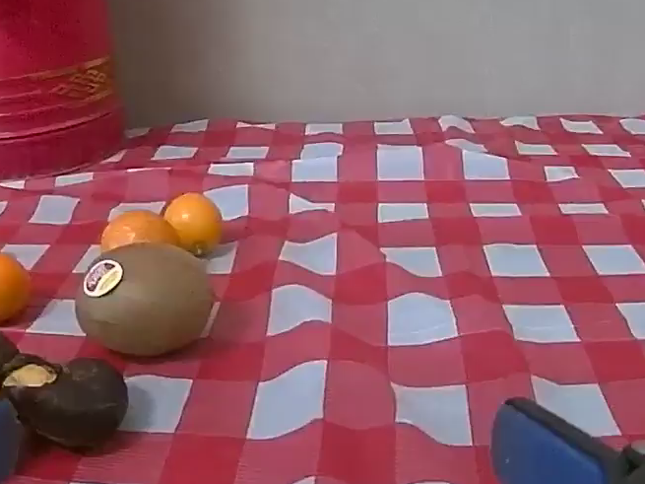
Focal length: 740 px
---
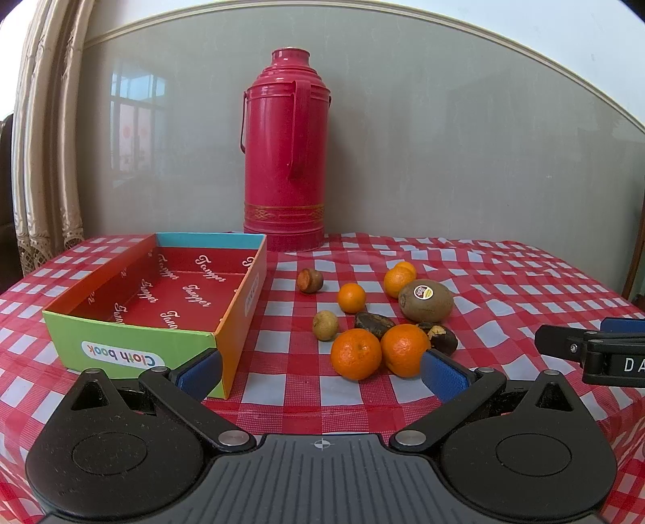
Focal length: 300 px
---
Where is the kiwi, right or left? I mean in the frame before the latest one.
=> left
